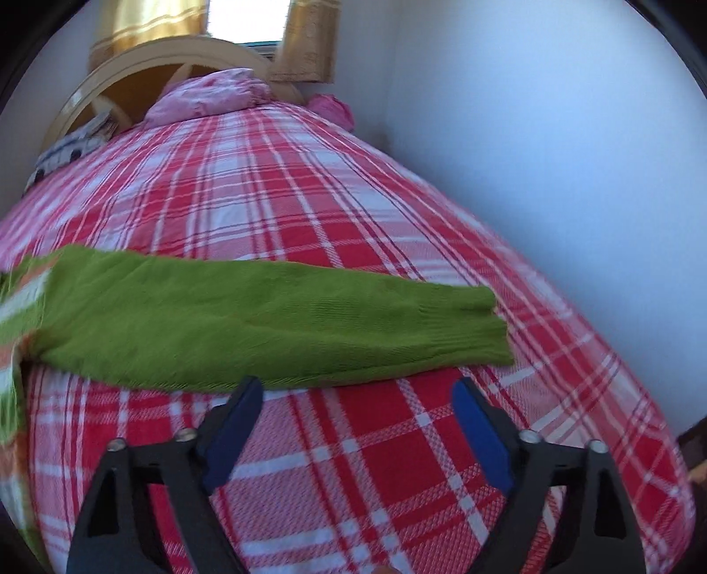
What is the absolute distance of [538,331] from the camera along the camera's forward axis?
0.643ft

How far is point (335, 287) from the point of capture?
0.187 m

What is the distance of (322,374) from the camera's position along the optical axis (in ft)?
0.459

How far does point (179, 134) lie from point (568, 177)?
4.148 ft

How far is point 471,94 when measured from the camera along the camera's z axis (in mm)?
892

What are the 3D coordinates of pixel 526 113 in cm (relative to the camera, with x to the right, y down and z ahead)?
(65.9, -74.2, 69.7)

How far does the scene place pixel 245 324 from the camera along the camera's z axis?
153 millimetres

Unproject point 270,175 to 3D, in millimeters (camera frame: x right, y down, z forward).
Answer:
(-117, -174, 325)

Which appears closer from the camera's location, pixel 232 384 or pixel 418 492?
pixel 418 492

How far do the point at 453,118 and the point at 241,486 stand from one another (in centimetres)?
148.3

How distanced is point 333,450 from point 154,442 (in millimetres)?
96

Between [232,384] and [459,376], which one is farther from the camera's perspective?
[459,376]

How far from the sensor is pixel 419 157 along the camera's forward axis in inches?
54.08

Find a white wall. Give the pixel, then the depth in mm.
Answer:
(553, 155), 673 mm

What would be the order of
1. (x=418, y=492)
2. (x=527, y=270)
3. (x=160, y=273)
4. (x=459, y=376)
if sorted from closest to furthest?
(x=418, y=492)
(x=459, y=376)
(x=160, y=273)
(x=527, y=270)

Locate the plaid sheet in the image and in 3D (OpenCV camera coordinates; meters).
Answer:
[354,464], at (-0.001, 0.075, 0.112)

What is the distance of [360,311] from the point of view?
0.171 meters

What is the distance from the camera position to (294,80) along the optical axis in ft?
3.557

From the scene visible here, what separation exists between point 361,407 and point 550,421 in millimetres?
130
